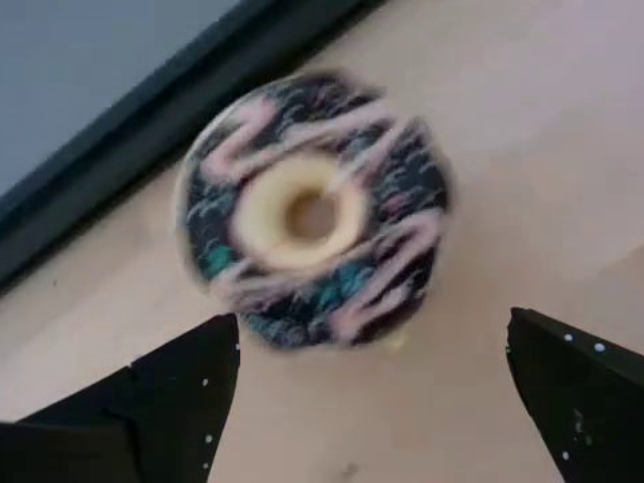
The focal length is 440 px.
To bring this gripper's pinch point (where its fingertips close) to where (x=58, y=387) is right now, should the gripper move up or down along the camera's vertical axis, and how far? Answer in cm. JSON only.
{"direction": "down", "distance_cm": 3.4}

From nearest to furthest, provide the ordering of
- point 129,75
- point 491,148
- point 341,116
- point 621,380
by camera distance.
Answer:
point 621,380 → point 341,116 → point 491,148 → point 129,75

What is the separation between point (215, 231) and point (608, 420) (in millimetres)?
104

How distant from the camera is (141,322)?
155 millimetres

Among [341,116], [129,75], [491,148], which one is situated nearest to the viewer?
[341,116]

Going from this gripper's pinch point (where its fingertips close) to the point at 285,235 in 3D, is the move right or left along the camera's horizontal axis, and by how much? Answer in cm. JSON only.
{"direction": "left", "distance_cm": 2.3}

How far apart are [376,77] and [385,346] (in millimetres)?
88

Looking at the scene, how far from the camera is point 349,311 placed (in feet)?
0.385

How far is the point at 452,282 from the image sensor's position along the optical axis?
0.454ft

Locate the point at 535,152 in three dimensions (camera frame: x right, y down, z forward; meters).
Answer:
(0.067, -0.028, 0.134)

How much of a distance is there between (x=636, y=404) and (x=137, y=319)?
14.6 cm

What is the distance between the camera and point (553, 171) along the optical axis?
5.25 inches

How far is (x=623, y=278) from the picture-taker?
0.427 ft

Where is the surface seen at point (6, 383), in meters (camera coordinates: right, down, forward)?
(-0.119, 0.053, 0.164)

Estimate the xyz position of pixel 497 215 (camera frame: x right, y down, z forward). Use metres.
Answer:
(0.055, -0.008, 0.136)

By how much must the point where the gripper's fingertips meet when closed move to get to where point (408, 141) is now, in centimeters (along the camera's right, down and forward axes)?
(1.0, -4.6, 0.3)

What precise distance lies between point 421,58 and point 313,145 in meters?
0.052

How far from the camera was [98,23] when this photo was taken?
0.536 feet

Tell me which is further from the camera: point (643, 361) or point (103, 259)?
point (103, 259)

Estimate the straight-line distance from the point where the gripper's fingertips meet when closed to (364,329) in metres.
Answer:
0.011

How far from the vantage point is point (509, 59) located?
0.135 m

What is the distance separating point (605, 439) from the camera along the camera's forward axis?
0.071 meters

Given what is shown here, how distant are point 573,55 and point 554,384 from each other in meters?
0.103

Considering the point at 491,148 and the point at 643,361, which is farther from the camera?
the point at 491,148

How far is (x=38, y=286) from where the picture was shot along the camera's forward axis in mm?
162

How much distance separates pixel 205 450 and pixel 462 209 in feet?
0.328
